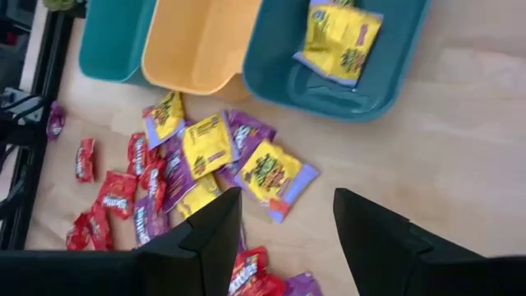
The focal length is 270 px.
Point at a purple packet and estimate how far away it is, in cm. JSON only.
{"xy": [302, 284], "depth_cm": 29.2}
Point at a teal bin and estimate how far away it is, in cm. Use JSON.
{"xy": [282, 81], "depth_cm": 30.9}
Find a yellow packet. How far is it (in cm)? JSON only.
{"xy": [210, 150], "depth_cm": 34.6}
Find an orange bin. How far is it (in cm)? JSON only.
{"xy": [200, 29], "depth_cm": 38.0}
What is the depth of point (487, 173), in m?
0.23
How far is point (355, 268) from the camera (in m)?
0.09
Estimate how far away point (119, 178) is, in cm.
44.3
